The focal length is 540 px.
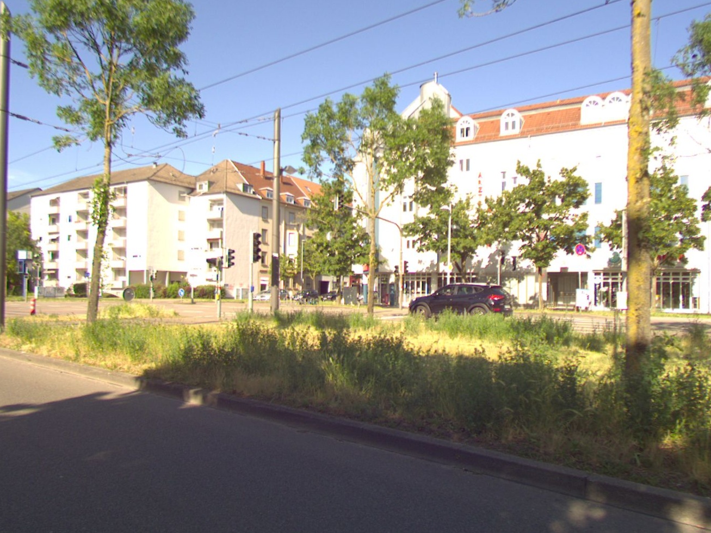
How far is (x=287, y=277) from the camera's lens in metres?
73.6

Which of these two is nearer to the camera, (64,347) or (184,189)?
(64,347)

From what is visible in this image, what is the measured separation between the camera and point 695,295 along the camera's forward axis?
38082mm

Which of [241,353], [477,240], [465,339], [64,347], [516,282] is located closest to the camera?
[241,353]

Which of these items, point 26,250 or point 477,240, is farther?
point 26,250

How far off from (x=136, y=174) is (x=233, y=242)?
1706 cm

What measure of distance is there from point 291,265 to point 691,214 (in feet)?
167

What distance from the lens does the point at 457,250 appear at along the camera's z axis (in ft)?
124

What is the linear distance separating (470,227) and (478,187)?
399 inches

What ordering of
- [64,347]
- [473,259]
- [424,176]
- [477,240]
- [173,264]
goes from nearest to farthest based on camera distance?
[64,347] → [424,176] → [477,240] → [473,259] → [173,264]

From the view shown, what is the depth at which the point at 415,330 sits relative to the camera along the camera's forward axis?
15.1 meters

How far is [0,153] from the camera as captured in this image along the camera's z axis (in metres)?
14.1

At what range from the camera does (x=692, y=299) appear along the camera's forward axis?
139 ft

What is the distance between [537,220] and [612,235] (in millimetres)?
7422

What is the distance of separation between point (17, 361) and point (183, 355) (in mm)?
4463

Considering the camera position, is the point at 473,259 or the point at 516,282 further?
the point at 516,282

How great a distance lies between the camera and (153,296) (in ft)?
186

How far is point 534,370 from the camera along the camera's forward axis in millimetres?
8796

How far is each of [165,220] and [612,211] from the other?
54.2 metres

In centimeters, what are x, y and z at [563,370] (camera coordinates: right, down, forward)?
(330, 161, 858)

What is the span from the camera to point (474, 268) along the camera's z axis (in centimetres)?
4618

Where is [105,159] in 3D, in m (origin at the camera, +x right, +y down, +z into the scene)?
(-5.17, -2.14, 11.26)

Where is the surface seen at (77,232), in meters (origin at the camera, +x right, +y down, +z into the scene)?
(-39.31, -4.67, 76.80)
